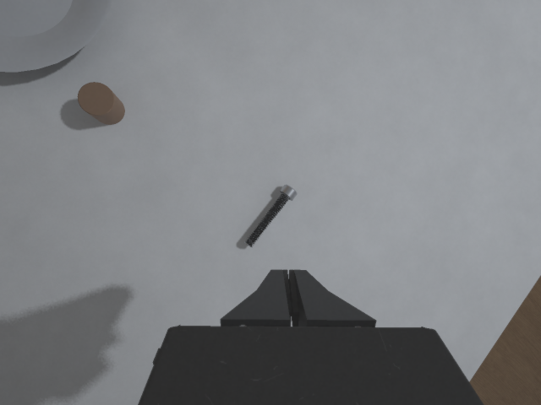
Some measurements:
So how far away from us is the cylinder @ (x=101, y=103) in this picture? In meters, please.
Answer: 0.210 m.
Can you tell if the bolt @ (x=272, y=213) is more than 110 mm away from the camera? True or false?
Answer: True.
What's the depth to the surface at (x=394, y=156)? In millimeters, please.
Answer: 303 mm.
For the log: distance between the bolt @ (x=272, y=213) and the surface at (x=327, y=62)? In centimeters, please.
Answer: 16.4 cm.
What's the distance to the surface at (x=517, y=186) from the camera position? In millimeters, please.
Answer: 345 mm.
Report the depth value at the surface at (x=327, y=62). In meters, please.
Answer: 0.282 m.
